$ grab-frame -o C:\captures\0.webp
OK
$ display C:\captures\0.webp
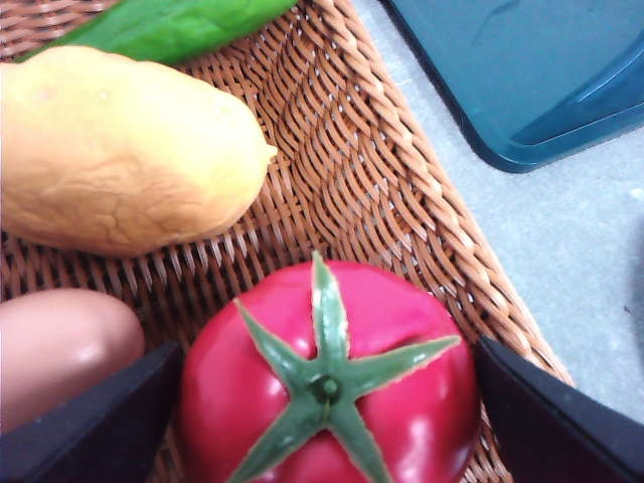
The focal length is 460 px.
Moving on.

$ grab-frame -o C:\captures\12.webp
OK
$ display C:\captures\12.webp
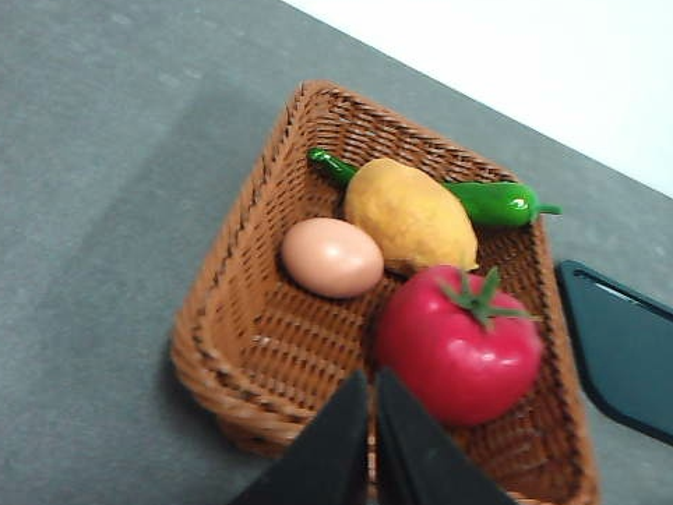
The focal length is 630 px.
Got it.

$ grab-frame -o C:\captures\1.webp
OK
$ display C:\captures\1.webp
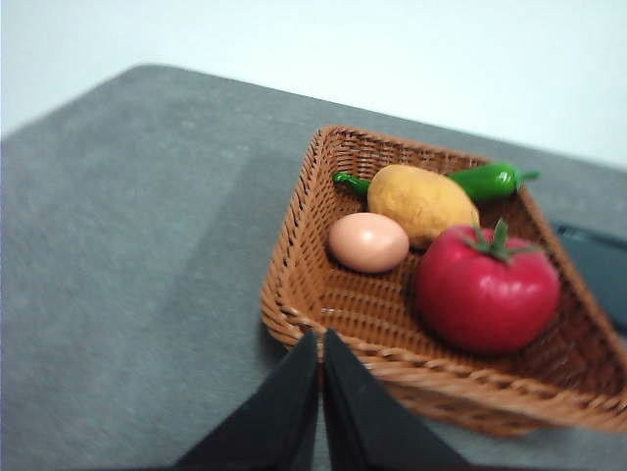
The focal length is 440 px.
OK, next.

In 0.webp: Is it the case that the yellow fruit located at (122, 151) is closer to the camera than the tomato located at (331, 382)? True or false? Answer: false
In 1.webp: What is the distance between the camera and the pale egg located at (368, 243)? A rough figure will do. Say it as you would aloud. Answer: three hundred seven millimetres
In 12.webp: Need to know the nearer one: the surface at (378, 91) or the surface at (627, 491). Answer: the surface at (627, 491)
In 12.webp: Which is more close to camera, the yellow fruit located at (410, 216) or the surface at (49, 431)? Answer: the surface at (49, 431)
